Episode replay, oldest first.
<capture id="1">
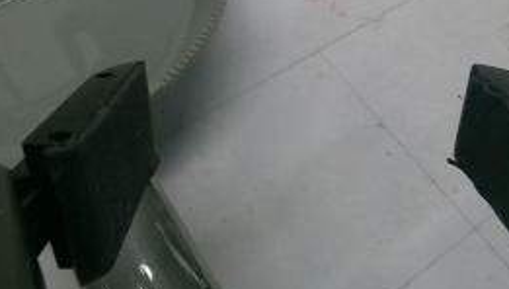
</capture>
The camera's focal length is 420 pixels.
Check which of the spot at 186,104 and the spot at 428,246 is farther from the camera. spot at 186,104
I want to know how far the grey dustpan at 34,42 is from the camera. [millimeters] 190
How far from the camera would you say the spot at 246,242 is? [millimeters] 147
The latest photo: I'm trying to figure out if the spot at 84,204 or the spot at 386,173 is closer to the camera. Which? spot at 84,204
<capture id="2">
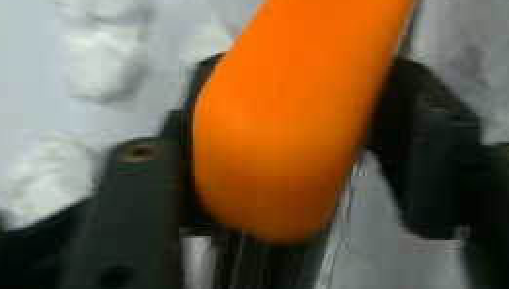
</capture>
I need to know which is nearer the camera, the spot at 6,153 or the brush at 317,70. brush at 317,70
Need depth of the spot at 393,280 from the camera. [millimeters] 170
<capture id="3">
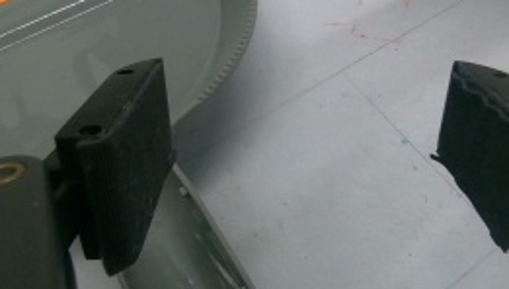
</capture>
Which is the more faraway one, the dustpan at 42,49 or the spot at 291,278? dustpan at 42,49
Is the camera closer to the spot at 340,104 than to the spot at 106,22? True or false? true
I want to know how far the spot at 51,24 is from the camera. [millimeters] 212
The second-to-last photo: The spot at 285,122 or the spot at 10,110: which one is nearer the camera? spot at 285,122
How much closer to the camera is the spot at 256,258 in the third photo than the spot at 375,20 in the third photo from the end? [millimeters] 35
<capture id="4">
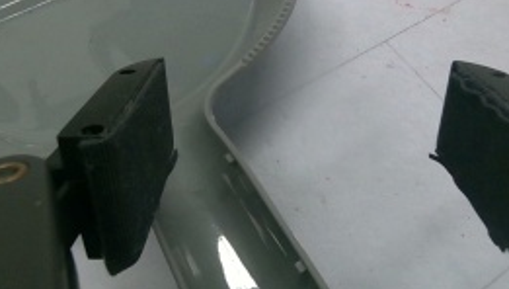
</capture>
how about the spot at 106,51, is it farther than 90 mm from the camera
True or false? true
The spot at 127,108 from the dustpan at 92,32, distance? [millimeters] 120
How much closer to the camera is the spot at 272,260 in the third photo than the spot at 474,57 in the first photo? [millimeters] 24
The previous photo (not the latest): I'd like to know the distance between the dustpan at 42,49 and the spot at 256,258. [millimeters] 143
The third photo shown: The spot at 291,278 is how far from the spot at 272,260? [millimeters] 9
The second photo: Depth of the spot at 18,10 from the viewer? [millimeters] 261
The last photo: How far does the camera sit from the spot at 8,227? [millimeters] 64
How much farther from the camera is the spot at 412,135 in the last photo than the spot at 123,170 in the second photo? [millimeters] 77
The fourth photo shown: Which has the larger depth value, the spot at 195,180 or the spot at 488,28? spot at 488,28
